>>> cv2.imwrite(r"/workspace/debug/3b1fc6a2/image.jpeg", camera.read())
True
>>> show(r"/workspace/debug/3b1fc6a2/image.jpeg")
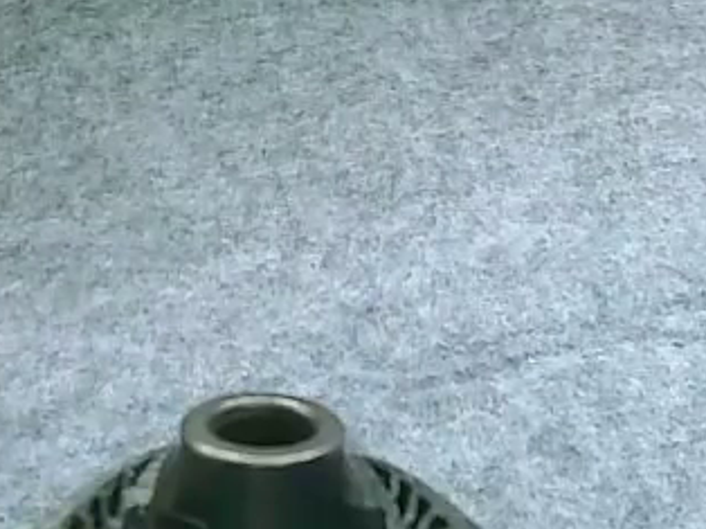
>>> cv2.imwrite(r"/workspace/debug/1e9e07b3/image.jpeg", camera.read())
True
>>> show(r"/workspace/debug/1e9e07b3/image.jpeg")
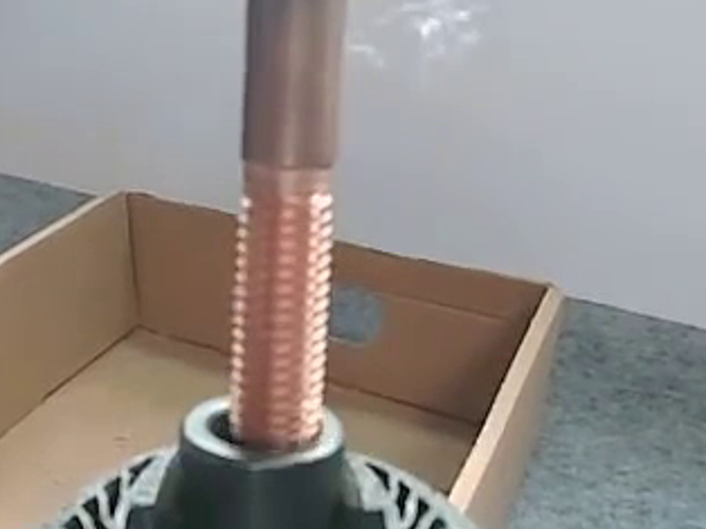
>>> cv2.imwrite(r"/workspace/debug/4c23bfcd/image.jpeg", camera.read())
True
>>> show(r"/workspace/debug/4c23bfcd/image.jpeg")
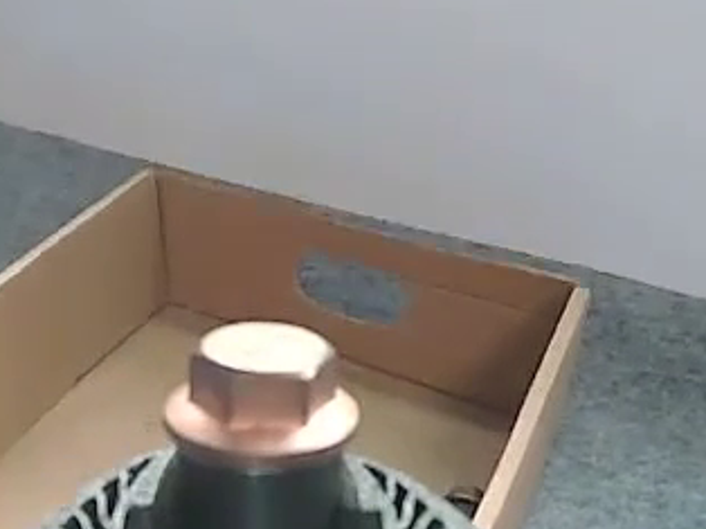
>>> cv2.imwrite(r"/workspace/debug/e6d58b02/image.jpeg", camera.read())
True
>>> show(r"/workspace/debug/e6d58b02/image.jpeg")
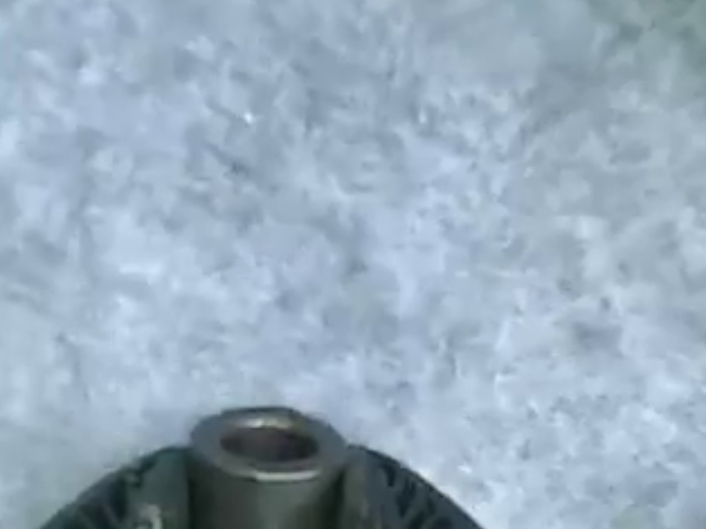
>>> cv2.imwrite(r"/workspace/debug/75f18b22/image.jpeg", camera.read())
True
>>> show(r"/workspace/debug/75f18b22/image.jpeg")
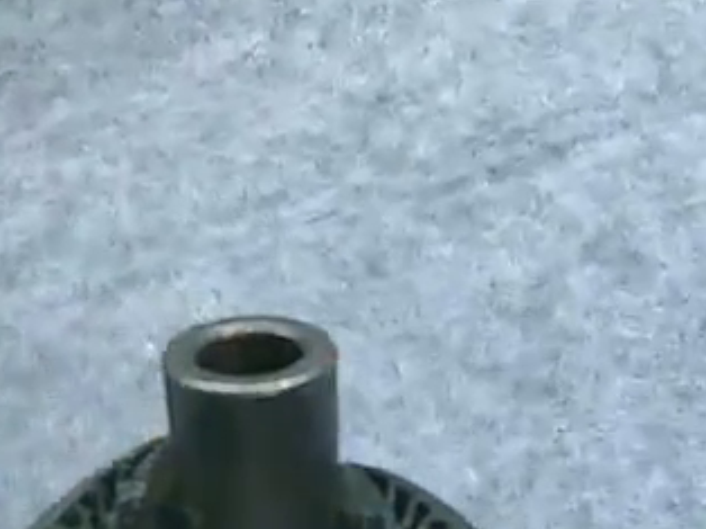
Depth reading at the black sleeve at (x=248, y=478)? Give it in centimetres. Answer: 11 cm
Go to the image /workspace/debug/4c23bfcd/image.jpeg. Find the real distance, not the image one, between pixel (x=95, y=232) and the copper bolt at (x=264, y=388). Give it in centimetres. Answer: 30 cm
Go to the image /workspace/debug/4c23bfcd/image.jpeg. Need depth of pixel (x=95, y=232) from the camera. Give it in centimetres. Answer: 39 cm
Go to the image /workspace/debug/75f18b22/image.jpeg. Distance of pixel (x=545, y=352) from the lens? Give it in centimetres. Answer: 18 cm
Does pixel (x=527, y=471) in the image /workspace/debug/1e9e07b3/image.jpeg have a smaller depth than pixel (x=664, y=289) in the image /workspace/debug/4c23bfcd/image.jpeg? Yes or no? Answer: yes
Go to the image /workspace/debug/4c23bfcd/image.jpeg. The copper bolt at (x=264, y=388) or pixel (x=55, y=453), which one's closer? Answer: the copper bolt at (x=264, y=388)
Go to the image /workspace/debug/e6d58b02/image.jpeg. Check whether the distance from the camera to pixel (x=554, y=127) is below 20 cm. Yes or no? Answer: yes
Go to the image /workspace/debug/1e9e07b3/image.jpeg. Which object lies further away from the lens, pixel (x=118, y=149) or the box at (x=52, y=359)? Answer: pixel (x=118, y=149)
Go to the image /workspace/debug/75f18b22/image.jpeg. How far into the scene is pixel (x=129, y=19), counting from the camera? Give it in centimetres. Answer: 21 cm
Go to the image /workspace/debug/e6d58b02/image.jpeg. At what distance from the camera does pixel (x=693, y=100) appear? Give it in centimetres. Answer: 13 cm
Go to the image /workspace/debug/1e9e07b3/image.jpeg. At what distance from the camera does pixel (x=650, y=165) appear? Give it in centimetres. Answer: 45 cm
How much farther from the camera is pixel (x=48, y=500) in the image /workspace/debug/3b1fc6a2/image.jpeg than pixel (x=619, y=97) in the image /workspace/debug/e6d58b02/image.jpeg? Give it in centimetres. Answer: 9 cm
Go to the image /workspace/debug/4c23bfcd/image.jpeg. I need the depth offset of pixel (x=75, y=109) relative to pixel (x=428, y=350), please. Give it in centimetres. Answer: 16 cm
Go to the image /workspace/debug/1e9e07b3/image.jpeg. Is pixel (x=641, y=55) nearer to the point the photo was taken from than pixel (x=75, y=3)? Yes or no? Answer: yes
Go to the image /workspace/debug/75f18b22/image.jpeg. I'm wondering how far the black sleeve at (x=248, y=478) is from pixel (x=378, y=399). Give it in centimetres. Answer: 8 cm
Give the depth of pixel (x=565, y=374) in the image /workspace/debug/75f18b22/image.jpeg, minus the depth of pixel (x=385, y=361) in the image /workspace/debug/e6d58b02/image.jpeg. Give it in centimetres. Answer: 4 cm
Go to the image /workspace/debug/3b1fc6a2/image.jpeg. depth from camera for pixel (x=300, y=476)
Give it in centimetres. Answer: 11 cm
